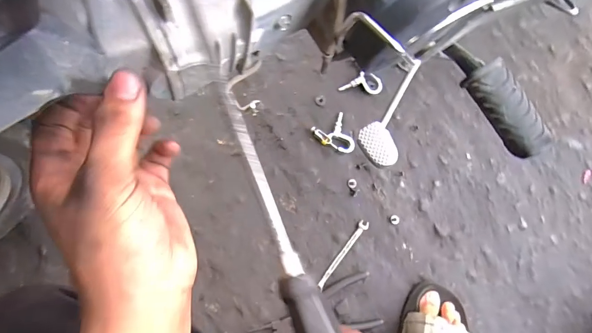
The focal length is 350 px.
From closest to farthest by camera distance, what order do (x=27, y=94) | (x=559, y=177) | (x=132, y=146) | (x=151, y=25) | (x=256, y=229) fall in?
(x=27, y=94) < (x=132, y=146) < (x=151, y=25) < (x=256, y=229) < (x=559, y=177)

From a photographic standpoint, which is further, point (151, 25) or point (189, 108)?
point (189, 108)

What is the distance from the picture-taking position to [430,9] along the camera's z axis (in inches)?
10.57

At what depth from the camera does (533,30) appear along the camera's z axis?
698 mm

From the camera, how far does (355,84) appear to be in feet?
2.109

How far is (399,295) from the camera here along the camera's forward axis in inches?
23.71

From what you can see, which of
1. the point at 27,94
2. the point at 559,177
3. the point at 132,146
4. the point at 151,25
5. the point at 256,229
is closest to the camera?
the point at 27,94

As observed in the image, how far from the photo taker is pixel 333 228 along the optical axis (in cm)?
61.1

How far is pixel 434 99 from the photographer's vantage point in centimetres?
66.3

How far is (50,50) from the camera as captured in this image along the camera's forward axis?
0.524 ft

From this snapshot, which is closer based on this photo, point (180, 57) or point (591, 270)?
point (180, 57)

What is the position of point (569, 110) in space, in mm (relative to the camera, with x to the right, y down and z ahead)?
(530, -109, 685)

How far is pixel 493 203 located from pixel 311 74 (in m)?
0.409

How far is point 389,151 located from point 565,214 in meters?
0.536

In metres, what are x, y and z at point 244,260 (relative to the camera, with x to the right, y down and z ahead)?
(-0.086, 0.158, 0.591)

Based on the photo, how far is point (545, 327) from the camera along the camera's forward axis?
24.26 inches

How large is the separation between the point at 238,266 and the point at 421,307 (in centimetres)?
30.8

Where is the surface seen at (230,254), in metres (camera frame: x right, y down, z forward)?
(-0.110, 0.147, 0.589)

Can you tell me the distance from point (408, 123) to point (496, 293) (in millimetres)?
333

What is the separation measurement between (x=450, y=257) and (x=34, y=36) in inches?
25.23

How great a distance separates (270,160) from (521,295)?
502 millimetres

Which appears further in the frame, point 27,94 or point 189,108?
point 189,108

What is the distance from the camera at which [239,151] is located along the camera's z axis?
60.6cm
